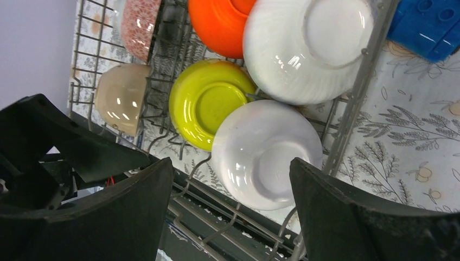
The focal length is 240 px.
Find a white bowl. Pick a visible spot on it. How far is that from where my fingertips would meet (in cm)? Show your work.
Where the fingertips would meet: pixel (231, 162), depth ≈ 14.9 cm
White bowl: pixel (266, 135), depth ≈ 19.7 cm
Forward = object depth - fingertip depth = 19.7 - 14.9 = 4.8 cm
Right of the fingertips ≈ 2.9 cm
Down from the fingertips ≈ -1.6 cm
Total distance = sqrt(forward^2 + right^2 + down^2) = sqrt(4.8^2 + 2.9^2 + (-1.6)^2) = 5.8 cm
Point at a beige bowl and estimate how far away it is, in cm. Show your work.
Location: (120, 91)
Edge pixels: (113, 127), (125, 64)
Apparent span = sqrt((125 - 113)^2 + (127 - 64)^2) = 64 px
True span ≈ 9.5 cm
Depth = focal length * true span / apparent span = 240 * 9.5 / 64 = 35.6 cm
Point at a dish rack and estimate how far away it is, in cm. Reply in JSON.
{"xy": [179, 50], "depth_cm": 38.7}
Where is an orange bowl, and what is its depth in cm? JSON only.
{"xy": [217, 16], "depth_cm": 22.3}
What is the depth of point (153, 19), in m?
0.303
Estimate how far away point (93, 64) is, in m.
0.562
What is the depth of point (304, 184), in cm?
11.9
